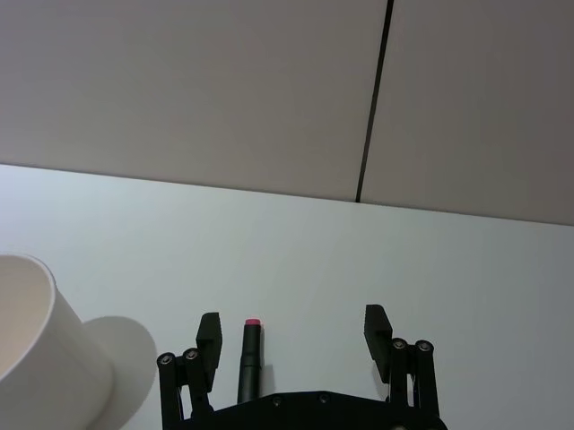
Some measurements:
the surface at (269, 322) camera distance (millimeters):
299
closest to lens, the white paper cup near (36, 350) or the surface at (534, 220):
white paper cup near (36, 350)
depth of the surface at (489, 208) (millimeters):
356
distance from camera to the surface at (46, 68) (millimeters):
320
shallower of the surface at (133, 117) and the surface at (221, 59):
surface at (221, 59)
sensor-to-surface at (280, 172) distance (millimeters):
372
distance between the surface at (534, 220) and the white paper cup near (36, 350) (millimeters):
423
